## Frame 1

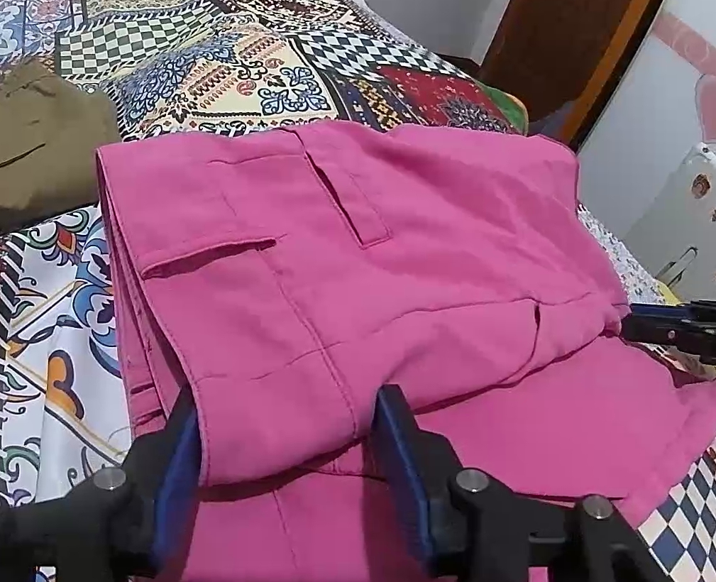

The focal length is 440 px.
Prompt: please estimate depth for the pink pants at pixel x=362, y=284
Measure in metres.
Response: 0.148 m

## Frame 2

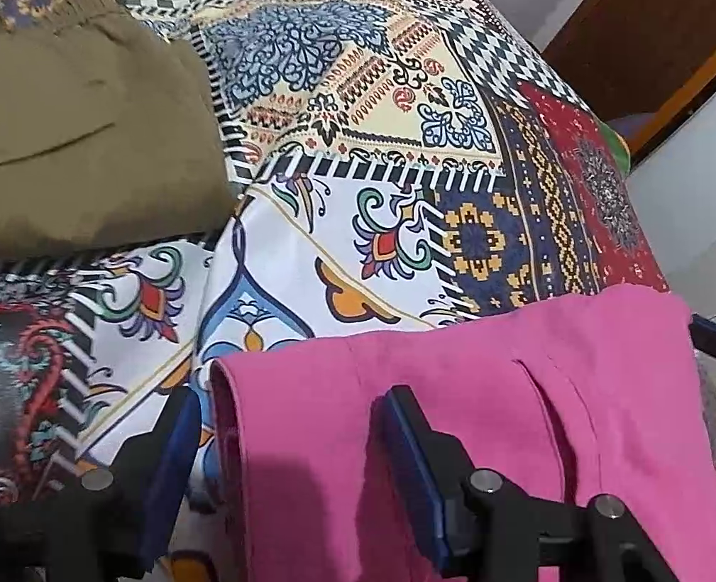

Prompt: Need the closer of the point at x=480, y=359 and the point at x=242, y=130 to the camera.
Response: the point at x=480, y=359

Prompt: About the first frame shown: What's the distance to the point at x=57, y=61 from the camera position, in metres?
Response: 0.354 m

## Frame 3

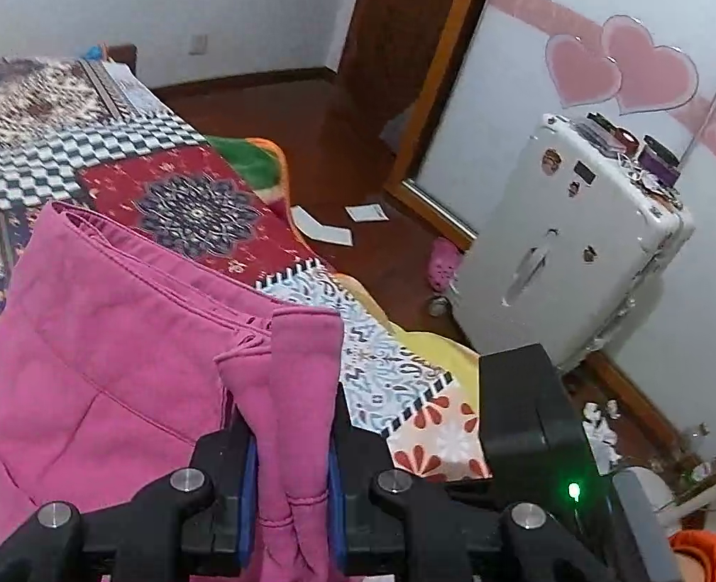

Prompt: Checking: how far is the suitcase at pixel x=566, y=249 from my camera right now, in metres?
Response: 0.812 m

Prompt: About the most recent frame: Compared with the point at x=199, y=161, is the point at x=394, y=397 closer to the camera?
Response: yes

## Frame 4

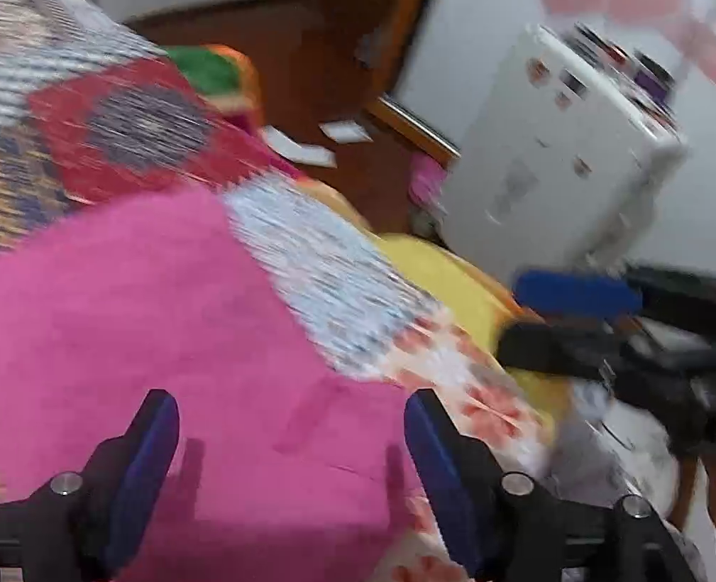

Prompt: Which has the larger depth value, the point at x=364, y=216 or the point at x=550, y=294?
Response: the point at x=364, y=216

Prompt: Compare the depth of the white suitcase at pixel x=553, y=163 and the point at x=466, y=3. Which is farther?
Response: the point at x=466, y=3

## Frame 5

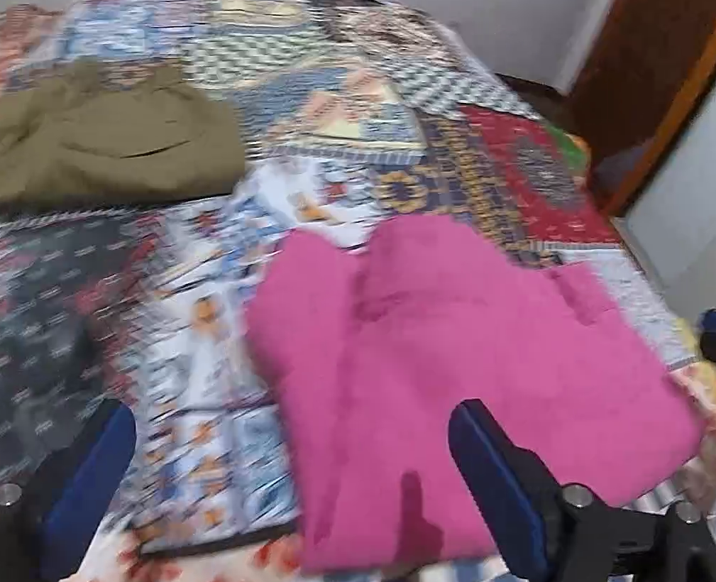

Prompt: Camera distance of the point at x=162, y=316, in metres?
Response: 0.261 m

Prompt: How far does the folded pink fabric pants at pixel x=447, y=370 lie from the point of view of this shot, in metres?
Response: 0.193 m

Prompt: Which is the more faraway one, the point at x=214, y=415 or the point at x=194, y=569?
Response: the point at x=214, y=415

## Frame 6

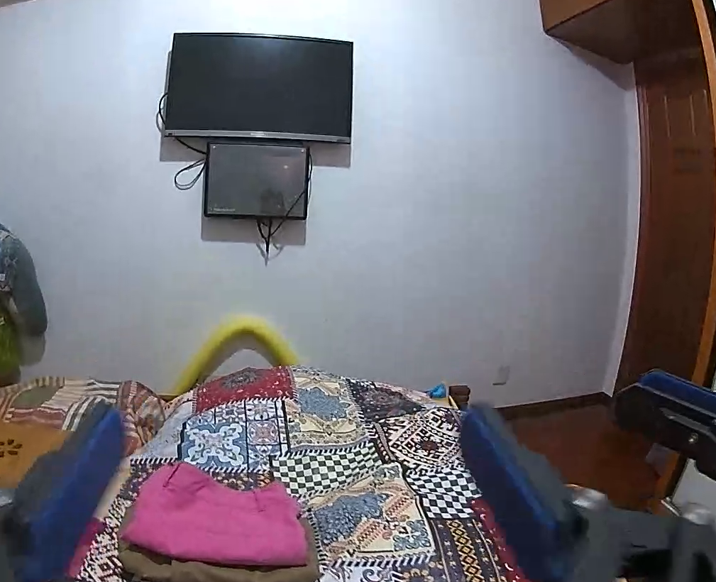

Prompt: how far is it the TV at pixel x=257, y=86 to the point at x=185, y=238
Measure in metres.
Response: 0.668 m

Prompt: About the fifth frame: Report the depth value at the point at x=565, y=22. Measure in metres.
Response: 1.820 m

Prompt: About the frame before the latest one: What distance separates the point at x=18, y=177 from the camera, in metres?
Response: 0.265 m

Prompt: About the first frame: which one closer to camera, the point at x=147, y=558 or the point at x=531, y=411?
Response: the point at x=147, y=558

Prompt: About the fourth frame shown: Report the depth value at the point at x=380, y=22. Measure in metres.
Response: 1.770 m

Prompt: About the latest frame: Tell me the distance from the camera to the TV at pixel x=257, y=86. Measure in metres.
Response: 1.529 m

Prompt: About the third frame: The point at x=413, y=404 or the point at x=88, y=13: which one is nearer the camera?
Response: the point at x=413, y=404

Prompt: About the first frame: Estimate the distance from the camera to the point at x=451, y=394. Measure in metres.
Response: 0.146 m

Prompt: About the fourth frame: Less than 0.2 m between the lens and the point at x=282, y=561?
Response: yes

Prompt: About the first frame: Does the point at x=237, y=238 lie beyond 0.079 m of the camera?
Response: yes

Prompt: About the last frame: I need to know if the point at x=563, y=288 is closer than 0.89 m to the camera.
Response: no

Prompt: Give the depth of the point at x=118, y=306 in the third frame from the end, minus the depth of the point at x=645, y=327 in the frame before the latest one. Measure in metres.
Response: -0.175 m

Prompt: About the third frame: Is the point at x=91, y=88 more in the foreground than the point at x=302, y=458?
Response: no

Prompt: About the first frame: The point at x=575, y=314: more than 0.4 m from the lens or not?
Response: no

